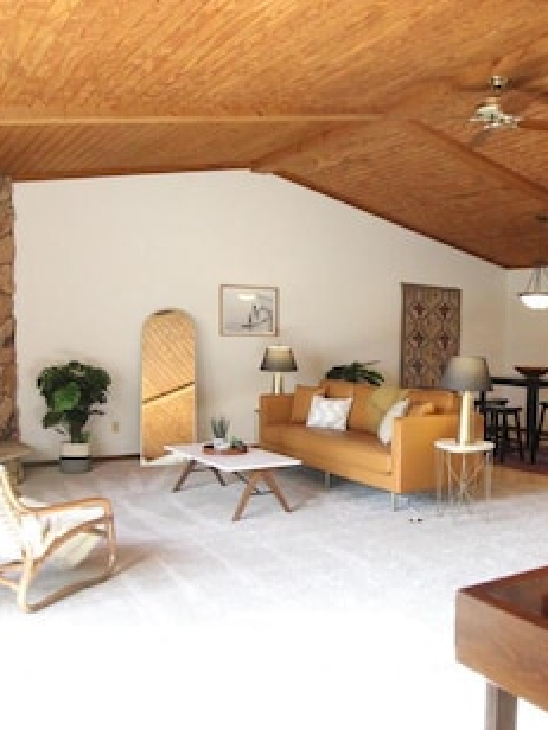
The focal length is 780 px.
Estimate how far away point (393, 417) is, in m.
5.949
